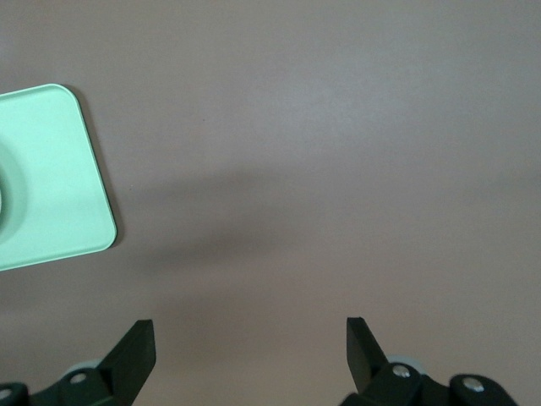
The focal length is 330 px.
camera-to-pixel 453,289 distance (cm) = 54
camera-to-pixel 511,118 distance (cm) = 49
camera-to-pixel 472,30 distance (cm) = 47
